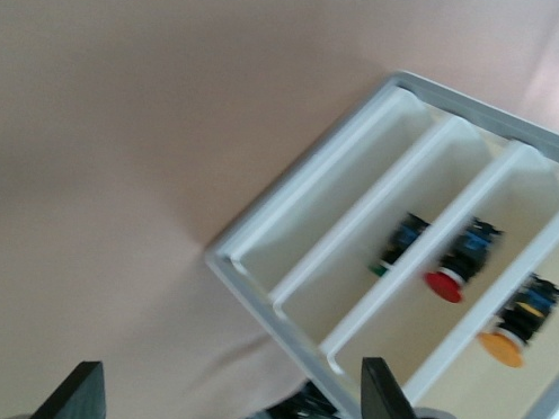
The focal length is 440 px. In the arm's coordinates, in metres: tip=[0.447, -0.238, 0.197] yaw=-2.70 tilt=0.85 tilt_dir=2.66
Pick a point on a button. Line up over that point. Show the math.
Button: pixel (518, 326)
Spot straight below the gripper: (71, 135)
Error right in the picture: about 0.255 m
Error up in the picture: about -0.170 m
Picture right, in the arm's axes = (cos(yaw), sin(yaw)) = (cos(-2.70), sin(-2.70)) = (-0.904, -0.427)
Picture up, in the arm's axes = (-sin(yaw), cos(yaw)) = (0.427, -0.904)
Move = error right * picture right + error up * picture up = 0.255 * (-0.904, -0.427) + (-0.170) * (0.427, -0.904) = (-0.303, 0.045) m
New position = tip + move = (0.447, -0.238) + (-0.303, 0.045) = (0.144, -0.193) m
Length of the move = sqrt((-0.303)^2 + 0.045^2) = 0.306 m
Lined up before the move (within 0.02 m)? 0.306 >= 0.02, so no
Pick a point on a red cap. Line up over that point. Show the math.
Red cap: pixel (447, 285)
Spot straight below the gripper: (71, 135)
Error right in the picture: about 0.234 m
Error up in the picture: about -0.160 m
Picture right, in the arm's axes = (cos(yaw), sin(yaw)) = (cos(-2.70), sin(-2.70)) = (-0.904, -0.427)
Picture up, in the arm's axes = (-sin(yaw), cos(yaw)) = (0.427, -0.904)
Move = error right * picture right + error up * picture up = 0.234 * (-0.904, -0.427) + (-0.160) * (0.427, -0.904) = (-0.280, 0.045) m
New position = tip + move = (0.447, -0.238) + (-0.280, 0.045) = (0.167, -0.193) m
Length of the move = sqrt((-0.280)^2 + 0.045^2) = 0.284 m
Lined up before the move (within 0.02 m)? 0.284 >= 0.02, so no
